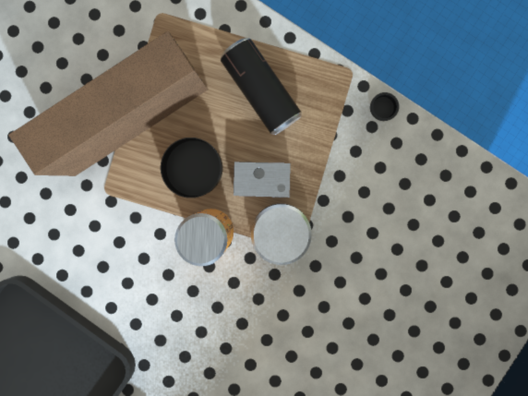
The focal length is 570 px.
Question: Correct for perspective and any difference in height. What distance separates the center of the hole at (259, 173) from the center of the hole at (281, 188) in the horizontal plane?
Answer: 0.037 m.

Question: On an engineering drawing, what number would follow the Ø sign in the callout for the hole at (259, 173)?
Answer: 0.016 m.

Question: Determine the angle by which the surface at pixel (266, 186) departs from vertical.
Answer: 90 deg.

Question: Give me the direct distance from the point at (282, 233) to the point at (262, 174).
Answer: 0.088 m.

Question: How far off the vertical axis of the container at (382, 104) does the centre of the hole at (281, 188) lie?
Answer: 0.188 m.

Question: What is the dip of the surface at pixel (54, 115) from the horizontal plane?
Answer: 0 deg.

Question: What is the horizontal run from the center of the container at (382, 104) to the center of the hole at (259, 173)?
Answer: 0.203 m.

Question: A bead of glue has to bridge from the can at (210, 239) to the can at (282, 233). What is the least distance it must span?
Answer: 0.026 m.

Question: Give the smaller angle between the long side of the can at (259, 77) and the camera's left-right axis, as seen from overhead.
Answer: 55 deg.

